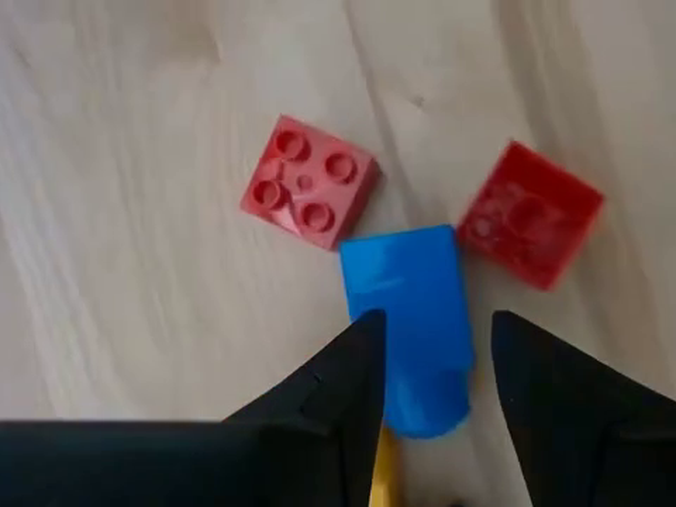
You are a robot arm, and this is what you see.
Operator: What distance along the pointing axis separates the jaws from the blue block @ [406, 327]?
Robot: 1.4 centimetres.
